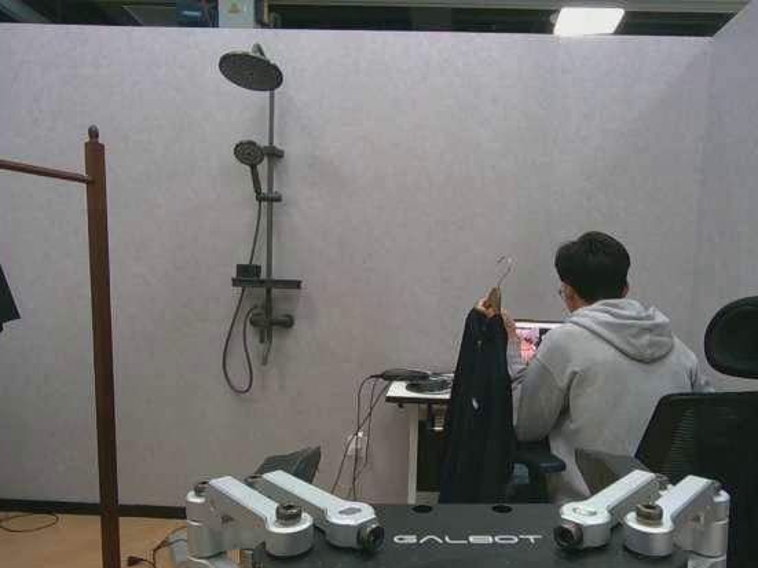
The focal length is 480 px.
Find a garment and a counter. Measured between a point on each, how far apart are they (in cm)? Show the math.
Garment: at (479, 414), depth ≈ 128.8 cm
Counter: at (401, 392), depth ≈ 181.7 cm
Offset across the image ≈ 24.2 cm
Depth offset = 181.7 - 128.8 = 52.9 cm
Total distance = √(offset across the image² + depth offset²) = √(24.2² + 52.9²) = 58.2 cm
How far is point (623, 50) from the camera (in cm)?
213.2
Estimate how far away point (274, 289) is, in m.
2.177
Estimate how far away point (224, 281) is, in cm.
217.4
